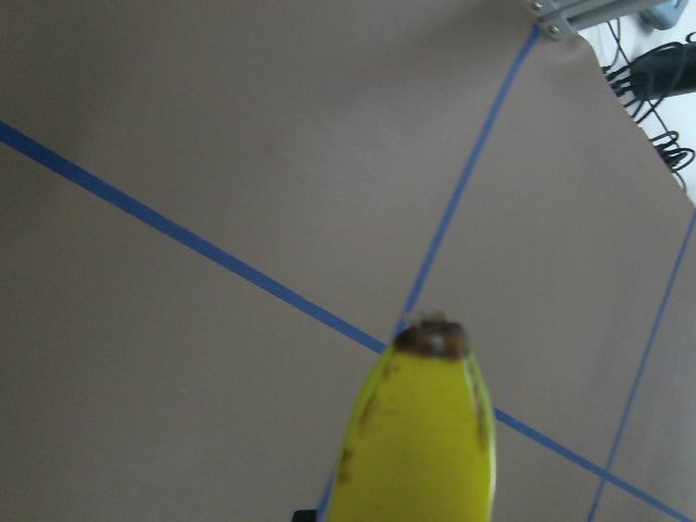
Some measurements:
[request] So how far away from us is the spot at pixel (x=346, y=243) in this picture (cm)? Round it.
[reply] About 41 cm.
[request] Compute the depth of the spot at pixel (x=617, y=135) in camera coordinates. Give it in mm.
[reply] 600 mm from the camera.
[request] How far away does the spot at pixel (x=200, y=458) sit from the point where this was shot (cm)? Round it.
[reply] 36 cm, roughly.
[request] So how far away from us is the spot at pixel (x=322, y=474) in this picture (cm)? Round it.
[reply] Close to 42 cm.
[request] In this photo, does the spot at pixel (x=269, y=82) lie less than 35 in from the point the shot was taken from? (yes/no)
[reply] Yes.
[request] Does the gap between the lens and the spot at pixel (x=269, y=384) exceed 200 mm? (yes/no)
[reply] Yes.
